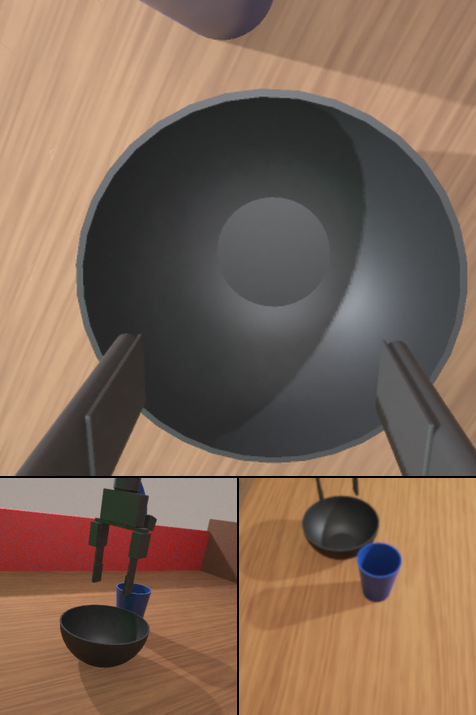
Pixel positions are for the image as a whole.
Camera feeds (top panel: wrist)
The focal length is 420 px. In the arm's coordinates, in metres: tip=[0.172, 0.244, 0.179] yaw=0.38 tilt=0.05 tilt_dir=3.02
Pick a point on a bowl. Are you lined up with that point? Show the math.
Bowl: at (271, 271)
Where the gripper would land: (275, 249)
Gap right in the image ~ -0.003 m
Gap up in the image ~ -0.013 m
Image right, in the arm's axes = (cos(yaw), sin(yaw)) = (cos(0.38), sin(0.38)) = (0.929, 0.371)
Image up, in the arm's axes = (-sin(yaw), cos(yaw)) = (-0.371, 0.929)
Move = gap right * image right + gap up * image up = -0.003 * (0.929, 0.371) + (-0.013) * (-0.371, 0.929) = (0.002, -0.013) m
Goal = tip + move = (0.172, 0.244) + (0.002, -0.013) = (0.174, 0.231) m
Distance to move = sqrt(0.002**2 + (-0.013)**2) = 0.013 m
Lined up (within 0.02 m)? 0.013 < 0.02, so yes
